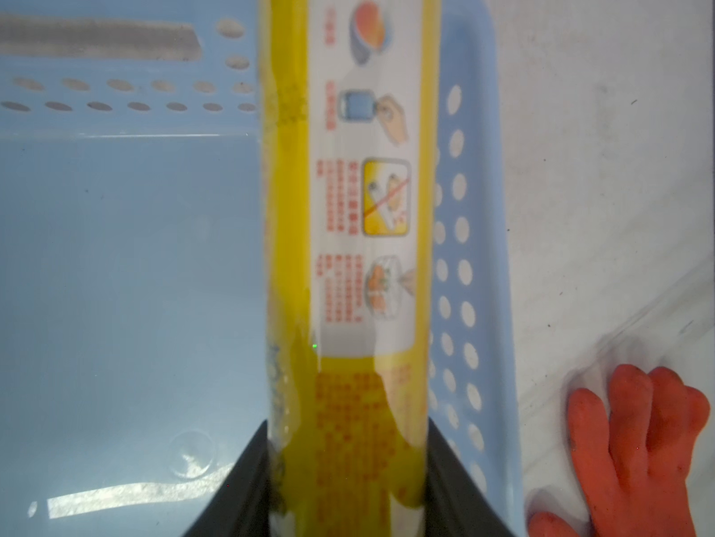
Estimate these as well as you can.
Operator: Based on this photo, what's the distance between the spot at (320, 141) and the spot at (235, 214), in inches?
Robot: 4.3 inches or so.
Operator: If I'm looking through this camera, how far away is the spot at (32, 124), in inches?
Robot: The camera is 4.9 inches from the spot at (32, 124).
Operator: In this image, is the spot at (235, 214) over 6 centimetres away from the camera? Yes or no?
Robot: Yes.
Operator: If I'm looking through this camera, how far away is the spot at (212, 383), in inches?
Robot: Somewhere near 6.1 inches.
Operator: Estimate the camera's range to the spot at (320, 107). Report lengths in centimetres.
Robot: I'd estimate 6.0 centimetres.
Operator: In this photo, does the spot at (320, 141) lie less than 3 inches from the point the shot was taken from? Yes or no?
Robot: Yes.
